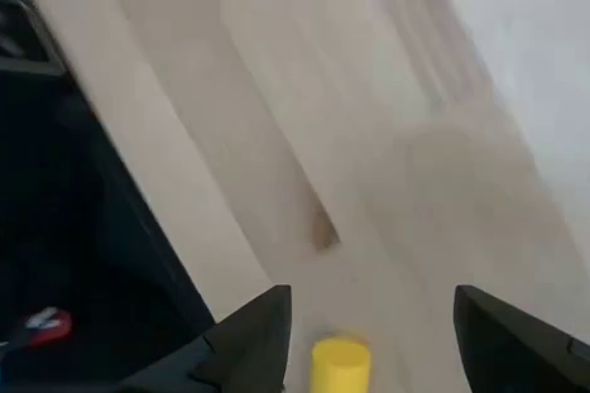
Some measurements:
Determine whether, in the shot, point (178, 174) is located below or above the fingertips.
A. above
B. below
A
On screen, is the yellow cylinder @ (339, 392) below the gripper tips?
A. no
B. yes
B
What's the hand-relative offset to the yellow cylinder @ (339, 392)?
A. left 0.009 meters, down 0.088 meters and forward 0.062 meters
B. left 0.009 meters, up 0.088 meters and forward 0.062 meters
A
